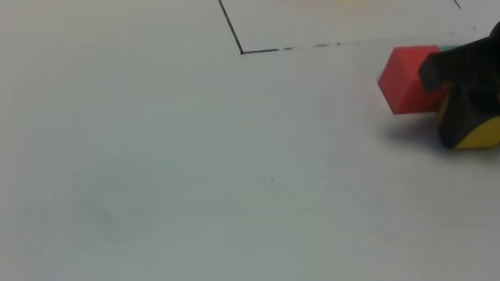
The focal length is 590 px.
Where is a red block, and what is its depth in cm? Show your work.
Position in the image: (399, 83)
Opposite edges: (409, 47), (413, 112)
Size in the image = √((413 - 409)² + (112 - 47)²) = 65 px
True size ≈ 5.1 cm
Depth = focal length × true size / size in the image = 590 × 5.1 / 65 = 46.3 cm
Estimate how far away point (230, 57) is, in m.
0.51
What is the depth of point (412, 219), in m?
0.42
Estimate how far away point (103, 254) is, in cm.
38.7
